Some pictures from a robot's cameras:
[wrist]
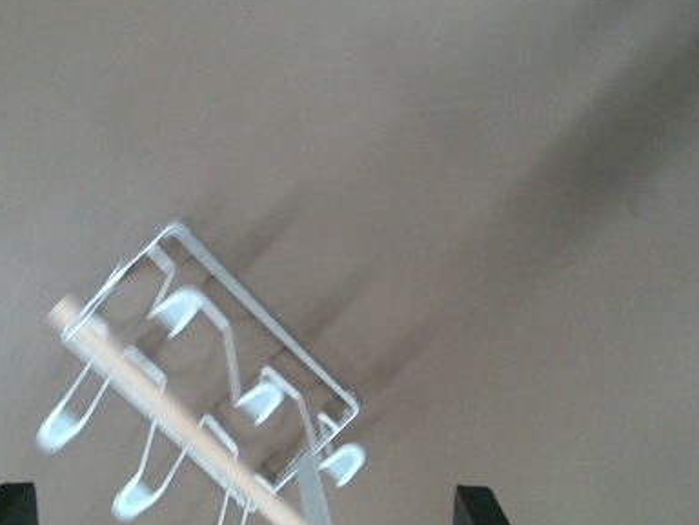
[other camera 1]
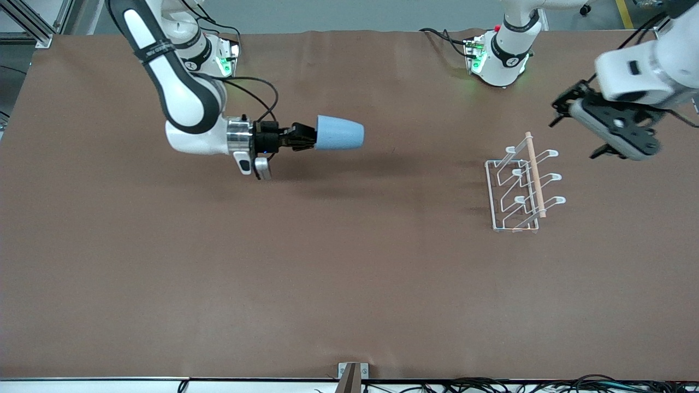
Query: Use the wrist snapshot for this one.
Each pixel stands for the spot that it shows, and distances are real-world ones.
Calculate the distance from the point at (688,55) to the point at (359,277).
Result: 34.3cm.
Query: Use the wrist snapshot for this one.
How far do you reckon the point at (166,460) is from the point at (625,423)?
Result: 41.9cm.
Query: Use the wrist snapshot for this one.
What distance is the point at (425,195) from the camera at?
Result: 61.0cm.
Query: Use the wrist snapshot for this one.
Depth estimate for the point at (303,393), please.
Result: 61.5cm.
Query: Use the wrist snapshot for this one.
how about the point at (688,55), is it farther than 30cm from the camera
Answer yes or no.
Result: Yes.
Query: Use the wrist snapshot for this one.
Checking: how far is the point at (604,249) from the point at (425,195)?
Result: 17.1cm.
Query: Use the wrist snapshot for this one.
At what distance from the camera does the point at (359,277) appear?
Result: 61.1cm.
